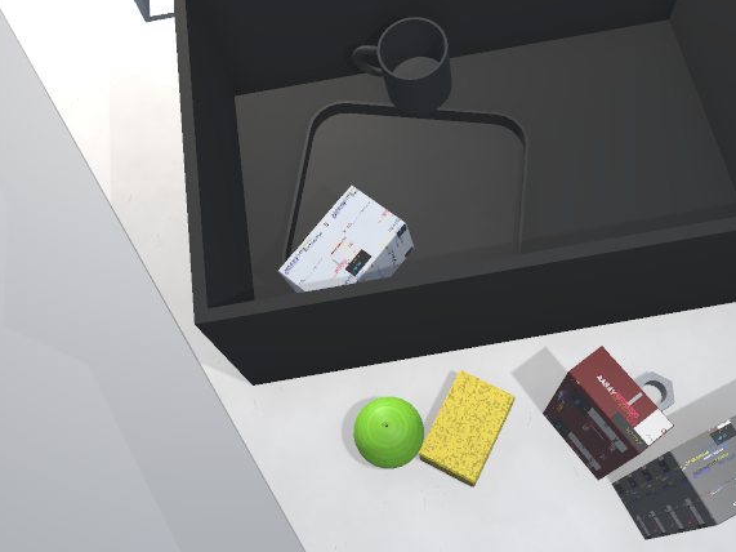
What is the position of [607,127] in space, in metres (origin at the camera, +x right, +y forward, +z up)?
(0.295, 0.933, 0.183)

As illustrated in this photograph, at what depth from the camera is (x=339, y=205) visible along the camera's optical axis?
0.805 meters

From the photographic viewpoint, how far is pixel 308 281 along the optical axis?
30.83 inches

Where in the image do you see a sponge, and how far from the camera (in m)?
(465, 428), 0.779 m

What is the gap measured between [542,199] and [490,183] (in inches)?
2.51

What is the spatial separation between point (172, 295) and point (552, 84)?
0.540 m

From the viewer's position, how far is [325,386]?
0.847m

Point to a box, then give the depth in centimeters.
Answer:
(349, 245), 78.8 centimeters

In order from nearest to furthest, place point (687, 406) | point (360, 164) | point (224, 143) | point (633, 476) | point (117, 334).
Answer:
point (633, 476) < point (687, 406) < point (224, 143) < point (360, 164) < point (117, 334)

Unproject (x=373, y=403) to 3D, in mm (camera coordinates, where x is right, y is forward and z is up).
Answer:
(5, 781, -129)

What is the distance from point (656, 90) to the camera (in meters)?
0.946

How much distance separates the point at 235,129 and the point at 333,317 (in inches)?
14.73

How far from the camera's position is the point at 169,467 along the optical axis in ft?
5.480

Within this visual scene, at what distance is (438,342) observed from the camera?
2.656 ft

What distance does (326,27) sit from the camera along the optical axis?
903 millimetres

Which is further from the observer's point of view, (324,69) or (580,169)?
(324,69)

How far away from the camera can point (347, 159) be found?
37.18 inches

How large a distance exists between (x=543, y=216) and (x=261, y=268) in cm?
33.9

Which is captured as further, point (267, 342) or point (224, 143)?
point (224, 143)

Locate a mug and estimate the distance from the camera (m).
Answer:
(411,58), 0.951 m
